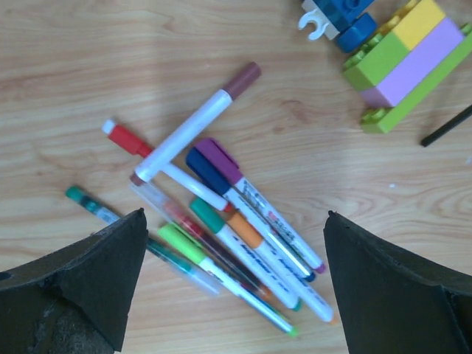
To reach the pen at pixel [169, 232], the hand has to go left.
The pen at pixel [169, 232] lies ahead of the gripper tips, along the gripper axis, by 4.1 centimetres.
